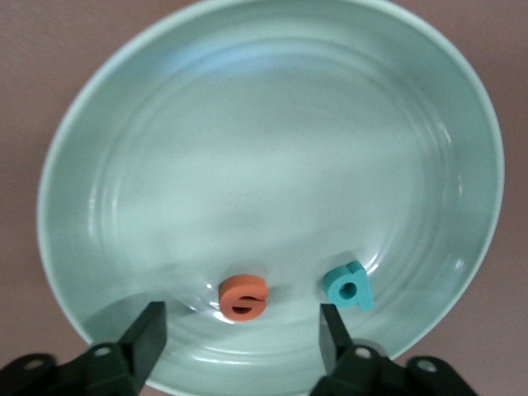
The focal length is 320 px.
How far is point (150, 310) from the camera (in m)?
0.142
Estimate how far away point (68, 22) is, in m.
0.115
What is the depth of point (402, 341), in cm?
17.9
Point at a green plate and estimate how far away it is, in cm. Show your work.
Location: (124, 148)
Endpoints: (38, 198), (502, 198)
Size in the image = 502 - 38 = 464 px
True size ~ 18.9 cm
Depth = focal length * true size / size in the image = 320 * 18.9 / 464 = 13.0 cm
